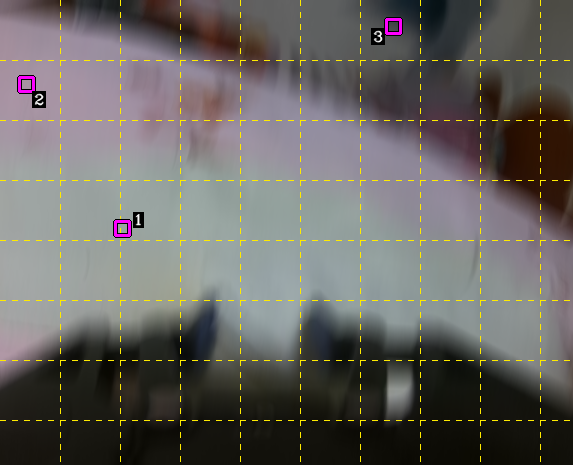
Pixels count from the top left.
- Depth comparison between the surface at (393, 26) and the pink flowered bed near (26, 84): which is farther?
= surface at (393, 26)
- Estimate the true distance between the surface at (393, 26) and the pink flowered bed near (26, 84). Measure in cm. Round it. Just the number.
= 185
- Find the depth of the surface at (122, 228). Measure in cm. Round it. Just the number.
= 17
